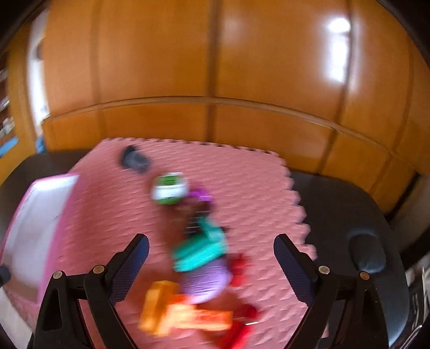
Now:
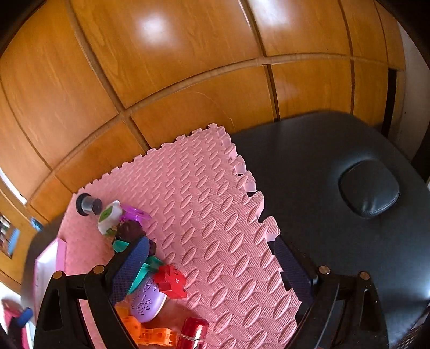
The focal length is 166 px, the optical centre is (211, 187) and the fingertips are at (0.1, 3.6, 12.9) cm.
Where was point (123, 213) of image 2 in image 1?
[191, 189]
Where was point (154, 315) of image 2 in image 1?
[210, 298]
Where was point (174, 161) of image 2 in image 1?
[239, 166]
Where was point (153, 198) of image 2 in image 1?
[214, 189]
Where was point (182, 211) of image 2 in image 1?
[244, 213]
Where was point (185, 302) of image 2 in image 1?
[239, 291]
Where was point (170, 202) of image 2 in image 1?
[234, 200]
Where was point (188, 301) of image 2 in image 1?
[243, 291]
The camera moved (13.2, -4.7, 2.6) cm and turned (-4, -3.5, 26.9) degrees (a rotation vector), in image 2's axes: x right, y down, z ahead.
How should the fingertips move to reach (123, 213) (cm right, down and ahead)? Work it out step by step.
Match in image 1: (191, 189)
Lens distortion: too large to triangulate
Depth by eye: about 24.1 cm
Right of the camera: about -14.3 cm
Down from the camera: about 4.1 cm
Offset = (right, down, depth) - fingertips = (-14.3, 4.1, 24.1) - (0.1, 3.6, 12.9) = (-14.4, 0.5, 11.2) cm
Between the fingers? no
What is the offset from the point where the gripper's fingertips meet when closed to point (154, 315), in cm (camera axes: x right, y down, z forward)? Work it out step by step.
Match in image 1: (210, 298)
Lens distortion: too large to triangulate
Depth by eye: about 14.1 cm
Right of the camera: about -6.6 cm
Down from the camera: about 14.9 cm
Offset = (right, down, depth) - fingertips = (-6.6, 14.9, 14.1) - (0.1, 3.6, 12.9) = (-6.7, 11.3, 1.2) cm
Between the fingers? no
